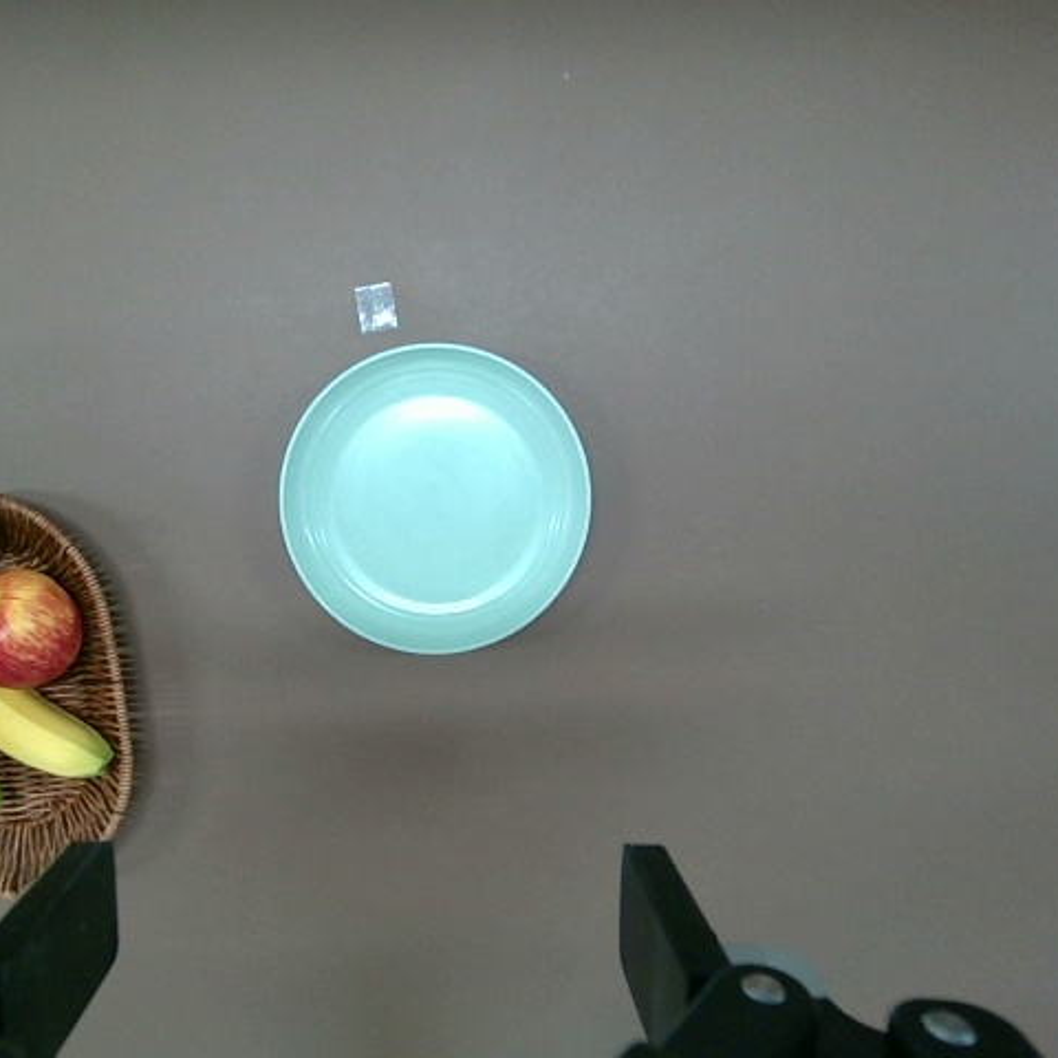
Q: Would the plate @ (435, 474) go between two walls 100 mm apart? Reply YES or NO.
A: NO.
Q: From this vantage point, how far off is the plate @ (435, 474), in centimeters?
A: ~56.0 cm.
